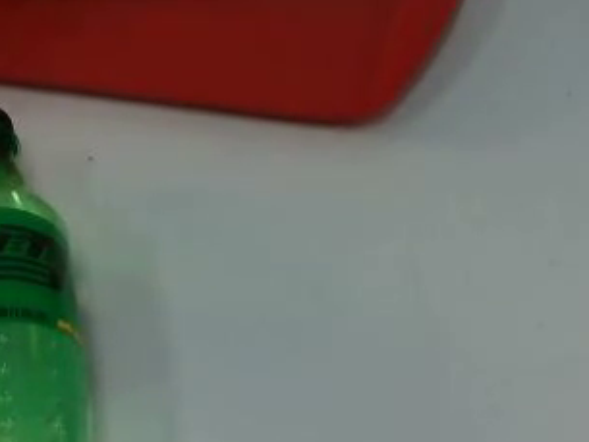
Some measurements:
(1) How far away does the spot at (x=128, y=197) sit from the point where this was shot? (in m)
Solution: 0.553
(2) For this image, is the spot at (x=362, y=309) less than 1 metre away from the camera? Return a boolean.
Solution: true
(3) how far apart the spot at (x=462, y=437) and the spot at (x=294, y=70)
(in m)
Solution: 0.229
